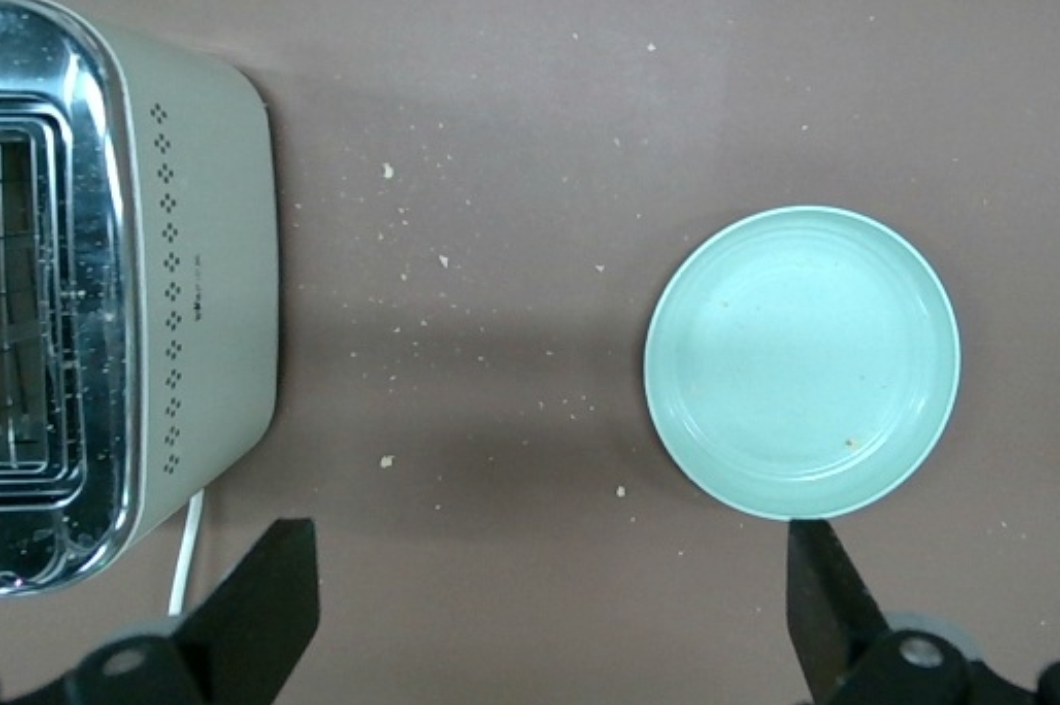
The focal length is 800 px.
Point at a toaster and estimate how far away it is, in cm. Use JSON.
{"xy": [188, 285], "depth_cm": 36.7}
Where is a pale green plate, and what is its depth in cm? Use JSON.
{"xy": [803, 359], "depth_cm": 51.1}
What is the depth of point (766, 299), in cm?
50.7
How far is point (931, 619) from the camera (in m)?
0.532
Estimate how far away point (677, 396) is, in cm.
50.4
